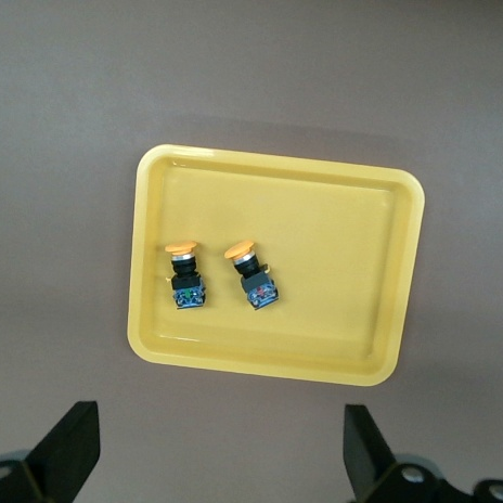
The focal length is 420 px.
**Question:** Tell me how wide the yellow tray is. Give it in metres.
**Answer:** It's about 0.330 metres across.

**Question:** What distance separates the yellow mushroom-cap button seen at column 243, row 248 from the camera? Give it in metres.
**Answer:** Roughly 0.490 metres.

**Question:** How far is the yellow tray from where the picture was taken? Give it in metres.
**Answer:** The camera is 0.515 metres from the yellow tray.

